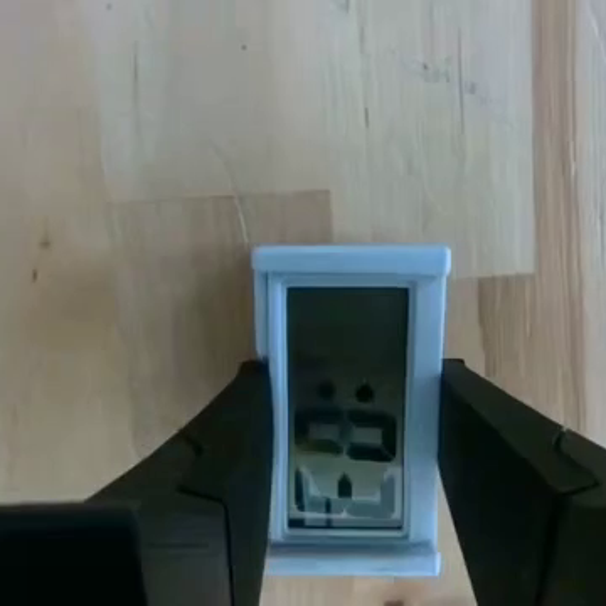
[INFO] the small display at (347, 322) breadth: 0.023 m
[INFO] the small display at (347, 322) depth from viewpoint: 0.104 m
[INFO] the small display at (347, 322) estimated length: 0.048 m
